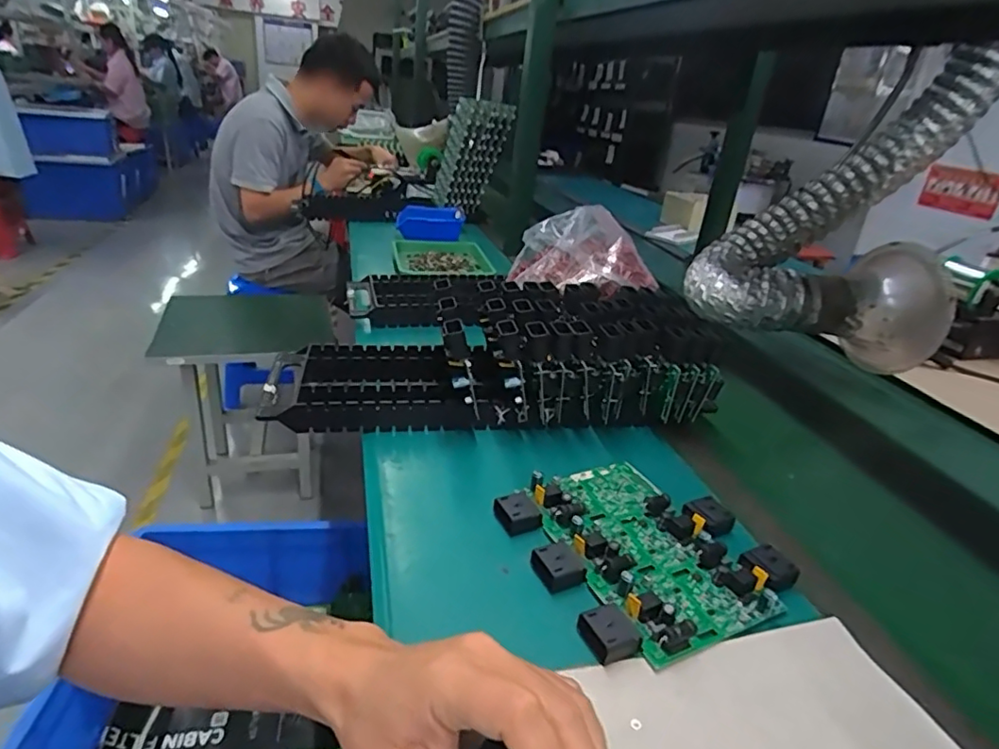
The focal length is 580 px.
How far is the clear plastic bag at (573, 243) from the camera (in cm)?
89.2
